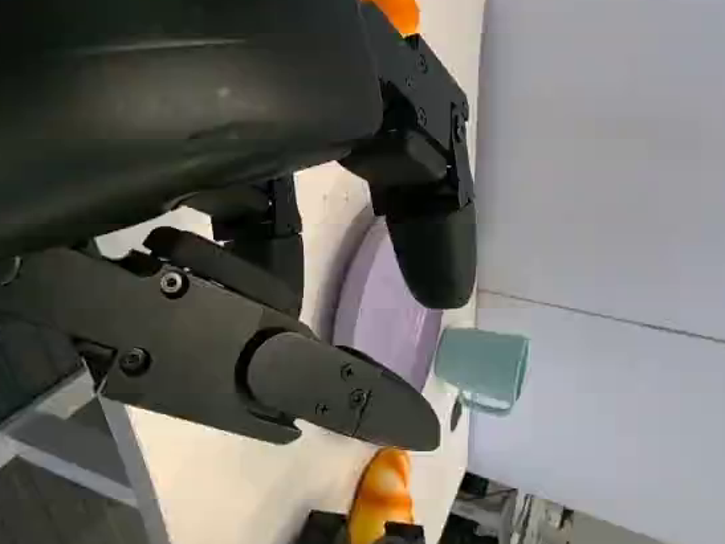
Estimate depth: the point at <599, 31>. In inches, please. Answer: 20.6 in
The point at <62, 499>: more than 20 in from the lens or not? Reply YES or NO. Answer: YES
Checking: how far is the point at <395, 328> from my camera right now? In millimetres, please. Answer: 469 mm
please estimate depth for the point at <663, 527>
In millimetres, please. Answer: 737 mm
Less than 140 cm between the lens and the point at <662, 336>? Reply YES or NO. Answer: YES
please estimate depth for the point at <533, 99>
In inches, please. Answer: 23.3 in
